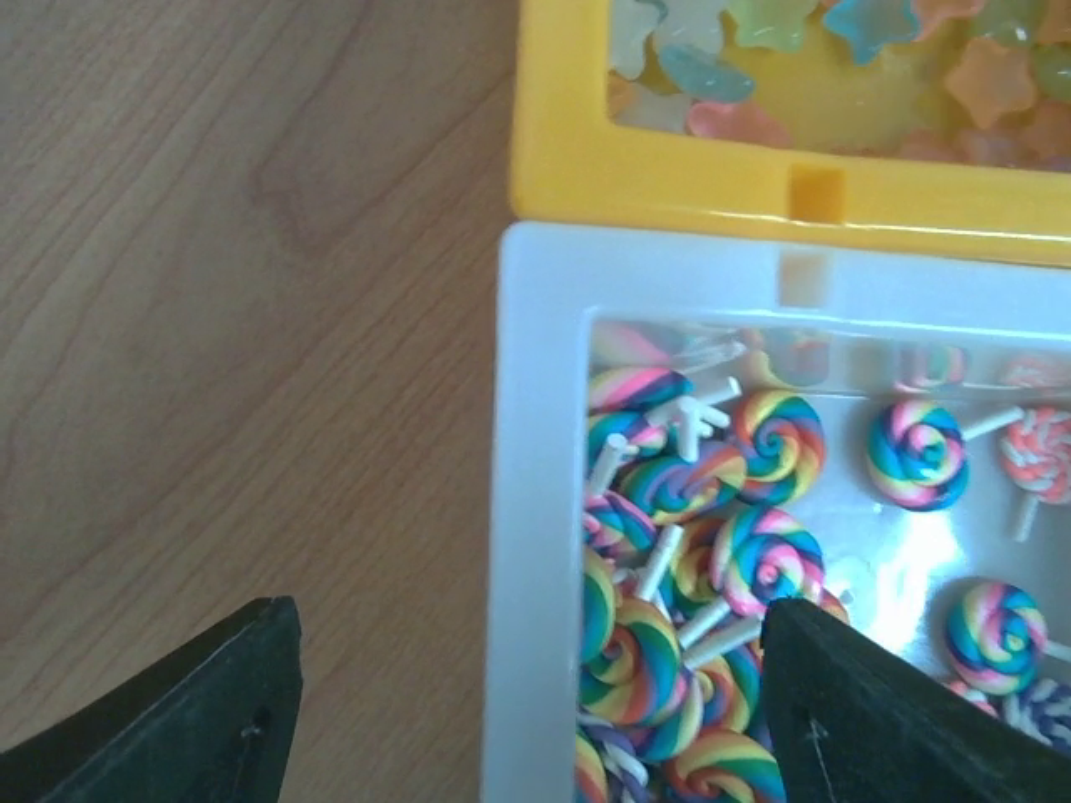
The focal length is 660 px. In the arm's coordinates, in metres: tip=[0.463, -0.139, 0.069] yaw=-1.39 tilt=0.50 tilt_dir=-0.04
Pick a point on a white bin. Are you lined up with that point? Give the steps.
White bin: at (539, 504)
Going straight down, the gripper lands at: (534, 640)
Error right in the picture ≈ -0.002 m
Error up in the picture ≈ 0.022 m
Picture right, in the arm's axes = (cos(yaw), sin(yaw)) = (cos(-1.39), sin(-1.39)) = (0.180, -0.984)
Picture up, in the arm's axes = (-sin(yaw), cos(yaw)) = (0.984, 0.180)
Move = error right × picture right + error up × picture up = -0.002 × (0.180, -0.984) + 0.022 × (0.984, 0.180) = (0.021, 0.006) m
New position = tip + move = (0.463, -0.139) + (0.021, 0.006) = (0.484, -0.133) m
Length of the move = √(0.021² + 0.006²) = 0.022 m
Lined up (within 0.02 m)? 0.022 ≥ 0.02, so no
